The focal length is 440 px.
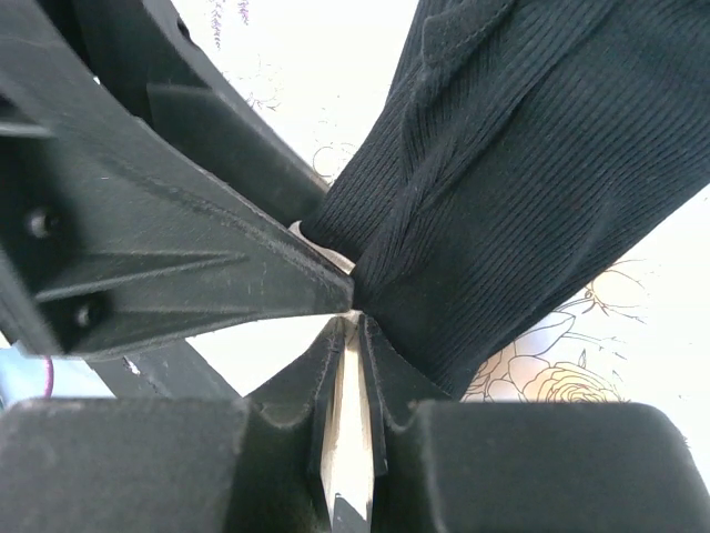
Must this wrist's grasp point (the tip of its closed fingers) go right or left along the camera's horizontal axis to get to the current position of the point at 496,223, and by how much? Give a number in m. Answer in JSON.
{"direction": "right", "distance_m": 0.037}

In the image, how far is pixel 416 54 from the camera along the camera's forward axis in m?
0.124

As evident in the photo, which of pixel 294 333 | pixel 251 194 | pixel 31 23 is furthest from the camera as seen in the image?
pixel 294 333

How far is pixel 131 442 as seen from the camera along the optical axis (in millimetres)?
33

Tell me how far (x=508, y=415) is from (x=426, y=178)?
9.5cm

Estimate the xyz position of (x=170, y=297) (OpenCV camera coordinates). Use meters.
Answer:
(-0.052, 0.007, 0.121)

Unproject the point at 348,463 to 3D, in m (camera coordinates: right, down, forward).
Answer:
(-0.003, 0.087, 0.196)

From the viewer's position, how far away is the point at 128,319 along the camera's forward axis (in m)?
0.121

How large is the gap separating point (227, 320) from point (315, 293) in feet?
0.087

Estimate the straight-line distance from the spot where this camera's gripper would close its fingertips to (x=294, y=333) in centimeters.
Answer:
5.4

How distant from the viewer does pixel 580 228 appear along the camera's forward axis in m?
0.103

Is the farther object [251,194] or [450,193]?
[251,194]

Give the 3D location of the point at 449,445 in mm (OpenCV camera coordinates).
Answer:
(9, 16, 41)

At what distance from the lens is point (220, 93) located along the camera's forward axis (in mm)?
125

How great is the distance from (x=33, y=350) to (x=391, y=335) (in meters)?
0.093

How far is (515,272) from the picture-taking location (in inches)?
4.36

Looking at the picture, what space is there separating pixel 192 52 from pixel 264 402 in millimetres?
102

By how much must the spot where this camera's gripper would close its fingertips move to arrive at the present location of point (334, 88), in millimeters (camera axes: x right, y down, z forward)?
(-6, -82, 1)

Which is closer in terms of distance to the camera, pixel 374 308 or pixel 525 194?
pixel 525 194

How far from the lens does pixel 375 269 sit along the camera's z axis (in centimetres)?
13.1

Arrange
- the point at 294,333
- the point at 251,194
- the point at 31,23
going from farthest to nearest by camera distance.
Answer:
the point at 294,333
the point at 251,194
the point at 31,23

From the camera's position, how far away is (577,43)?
94 mm

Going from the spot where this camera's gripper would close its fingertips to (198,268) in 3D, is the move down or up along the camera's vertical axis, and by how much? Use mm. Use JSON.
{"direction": "up", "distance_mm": 20}

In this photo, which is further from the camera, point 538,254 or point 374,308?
point 374,308

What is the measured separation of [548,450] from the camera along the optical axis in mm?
32

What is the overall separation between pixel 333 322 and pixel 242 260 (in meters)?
0.040
